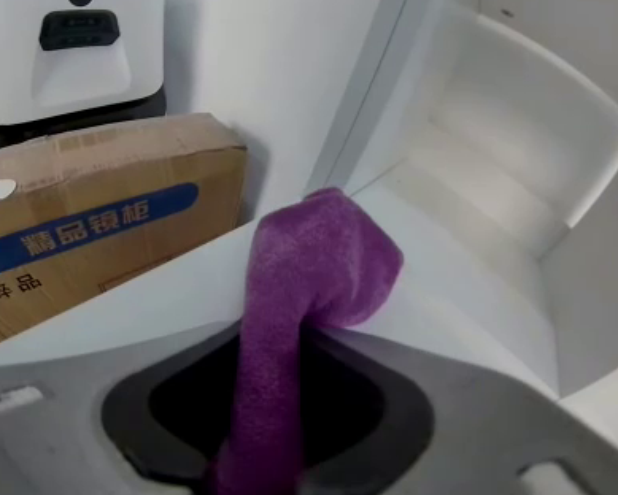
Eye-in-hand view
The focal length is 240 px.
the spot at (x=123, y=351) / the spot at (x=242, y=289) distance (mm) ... 71
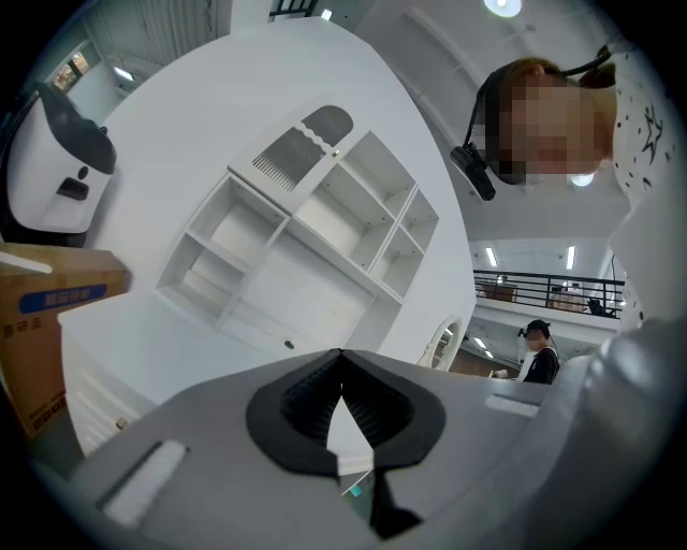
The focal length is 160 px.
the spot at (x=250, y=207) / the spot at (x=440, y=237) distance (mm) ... 1477
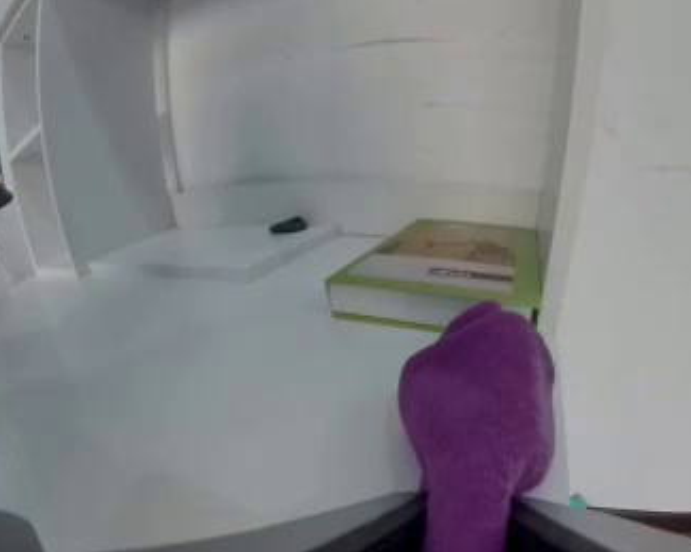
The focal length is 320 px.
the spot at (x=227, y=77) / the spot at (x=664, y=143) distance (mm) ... 674
